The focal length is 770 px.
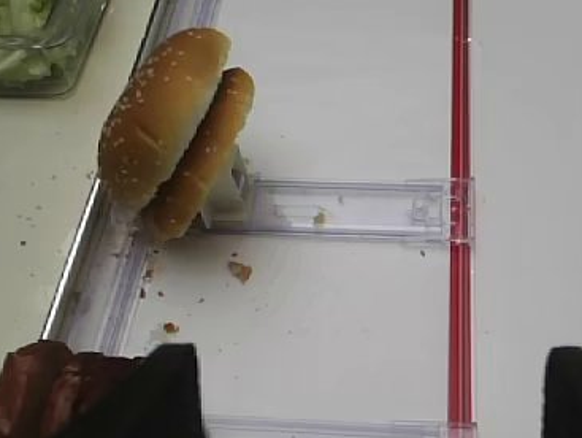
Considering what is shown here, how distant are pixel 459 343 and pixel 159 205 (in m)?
0.148

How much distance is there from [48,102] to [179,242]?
13.1 centimetres

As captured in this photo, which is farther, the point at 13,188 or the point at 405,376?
the point at 13,188

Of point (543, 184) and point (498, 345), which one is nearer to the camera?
point (498, 345)

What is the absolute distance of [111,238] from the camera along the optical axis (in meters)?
0.404

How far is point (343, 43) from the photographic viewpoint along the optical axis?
465 millimetres

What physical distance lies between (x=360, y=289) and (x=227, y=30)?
19.9 centimetres

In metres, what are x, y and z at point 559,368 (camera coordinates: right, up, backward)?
(0.037, -0.021, -0.106)

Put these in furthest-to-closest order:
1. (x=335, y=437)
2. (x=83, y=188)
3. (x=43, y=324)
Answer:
(x=83, y=188)
(x=43, y=324)
(x=335, y=437)

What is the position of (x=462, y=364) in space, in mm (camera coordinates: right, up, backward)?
(77, -65, -344)

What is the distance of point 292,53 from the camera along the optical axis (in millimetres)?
465

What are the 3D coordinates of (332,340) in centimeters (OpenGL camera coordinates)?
(1.9, -5.6, -35.9)

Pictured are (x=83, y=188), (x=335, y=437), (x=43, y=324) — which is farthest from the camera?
(x=83, y=188)

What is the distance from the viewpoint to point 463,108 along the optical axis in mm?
426

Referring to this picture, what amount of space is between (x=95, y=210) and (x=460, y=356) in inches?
7.45

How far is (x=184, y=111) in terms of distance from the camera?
322 millimetres

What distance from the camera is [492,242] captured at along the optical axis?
37.7 centimetres

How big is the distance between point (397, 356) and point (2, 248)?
0.674ft

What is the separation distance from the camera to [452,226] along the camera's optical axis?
0.385m

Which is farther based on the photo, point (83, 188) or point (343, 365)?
point (83, 188)

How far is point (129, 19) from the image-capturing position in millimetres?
494

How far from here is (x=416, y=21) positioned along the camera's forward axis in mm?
469

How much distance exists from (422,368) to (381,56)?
0.198 metres
